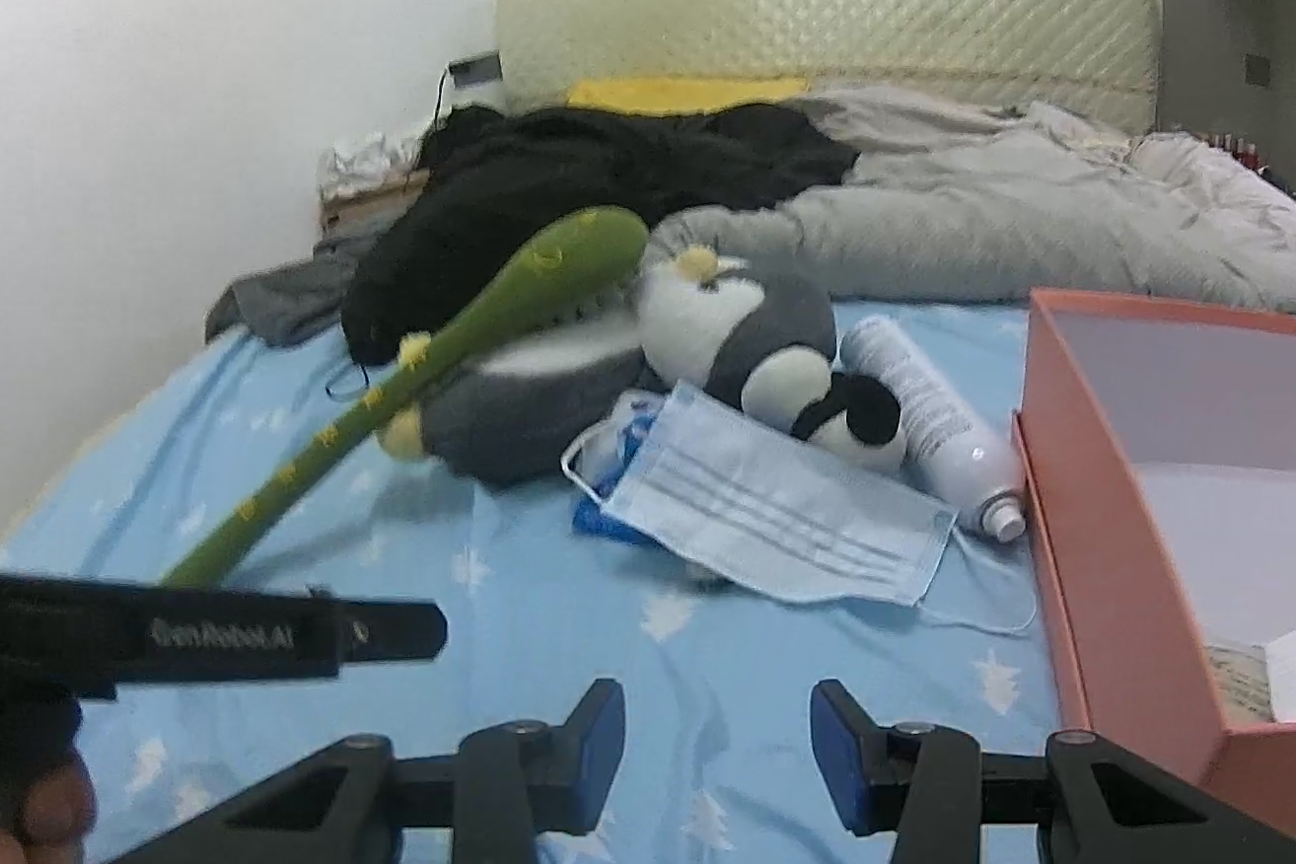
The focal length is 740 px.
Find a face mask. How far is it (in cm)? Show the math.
Pixel: (745, 501)
Opposite edges: (636, 450), (928, 583)
Apparent size = √((928 − 636)² + (583 − 450)²) = 321 px
Physical size ≈ 17.3 cm
Distance = focal length × physical size / apparent size = 740 × 17.3 / 321 = 39.9 cm
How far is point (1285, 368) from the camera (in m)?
0.376
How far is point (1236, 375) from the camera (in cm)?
39.0
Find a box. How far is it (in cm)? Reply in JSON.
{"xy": [1222, 469], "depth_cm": 42.4}
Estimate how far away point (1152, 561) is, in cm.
20.1
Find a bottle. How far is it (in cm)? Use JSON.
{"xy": [964, 461], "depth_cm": 38.8}
